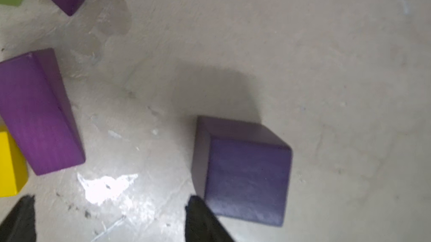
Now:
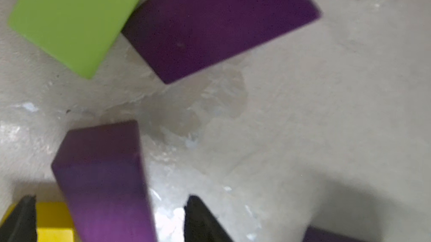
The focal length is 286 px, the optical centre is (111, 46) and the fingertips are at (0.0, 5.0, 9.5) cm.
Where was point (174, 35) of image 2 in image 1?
out of view
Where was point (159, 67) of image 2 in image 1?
out of view
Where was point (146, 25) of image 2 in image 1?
out of view
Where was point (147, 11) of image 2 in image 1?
out of view
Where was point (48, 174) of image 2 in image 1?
out of view
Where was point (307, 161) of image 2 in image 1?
[187, 60]
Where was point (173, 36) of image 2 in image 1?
out of view
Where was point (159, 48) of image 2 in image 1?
out of view
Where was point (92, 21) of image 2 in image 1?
out of view
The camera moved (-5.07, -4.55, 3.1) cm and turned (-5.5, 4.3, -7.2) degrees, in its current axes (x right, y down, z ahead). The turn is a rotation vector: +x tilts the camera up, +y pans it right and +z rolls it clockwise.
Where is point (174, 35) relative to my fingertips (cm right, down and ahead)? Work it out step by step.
In image 1: out of view, so can't triangulate
Estimated depth ≈ 9.3 cm
Right of the camera = (x − centre x) × depth / focal length = (174 − 111) × 9.3 / 286 = 2.0 cm
Down from the camera = (y − centre y) × depth / focal length = (35 − 46) × 9.3 / 286 = -0.4 cm
Offset = (right, down, depth) − fingertips = (2.0, -0.4, 9.3) − (0.0, 5.0, 9.5) = (2.0, -5.4, -0.2) cm
Between the fingers? no
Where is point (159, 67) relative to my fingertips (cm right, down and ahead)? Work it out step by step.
In image 1: out of view, so can't triangulate
Estimated depth ≈ 10.7 cm
Right of the camera = (x − centre x) × depth / focal length = (159 − 111) × 10.7 / 286 = 1.8 cm
Down from the camera = (y − centre y) × depth / focal length = (67 − 46) × 10.7 / 286 = 0.8 cm
Offset = (right, down, depth) − fingertips = (1.8, 0.8, 10.7) − (0.0, 5.0, 9.5) = (1.8, -4.2, 1.2) cm
Between the fingers? no
